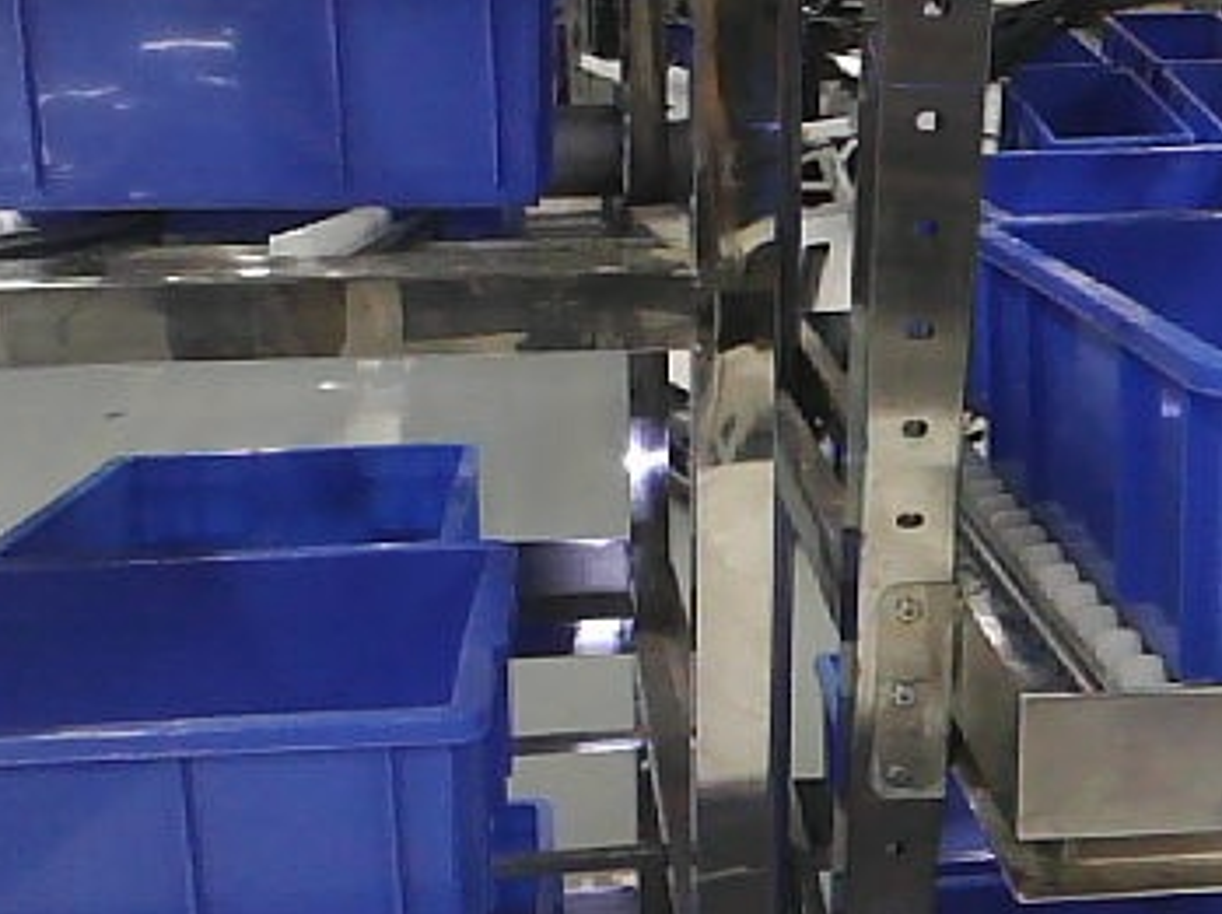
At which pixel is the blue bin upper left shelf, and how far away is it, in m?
(103, 75), 1.111 m
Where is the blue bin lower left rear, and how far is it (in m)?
(250, 499), 1.567 m
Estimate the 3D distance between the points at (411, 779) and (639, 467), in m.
0.860
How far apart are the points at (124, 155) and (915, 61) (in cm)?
61.4
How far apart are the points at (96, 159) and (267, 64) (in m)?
0.131
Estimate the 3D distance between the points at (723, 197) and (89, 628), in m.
0.629
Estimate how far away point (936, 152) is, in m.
0.771
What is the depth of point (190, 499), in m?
1.557
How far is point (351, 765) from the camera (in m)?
0.844
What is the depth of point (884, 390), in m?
0.818
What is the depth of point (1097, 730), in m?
0.756
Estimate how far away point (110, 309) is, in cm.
74.4
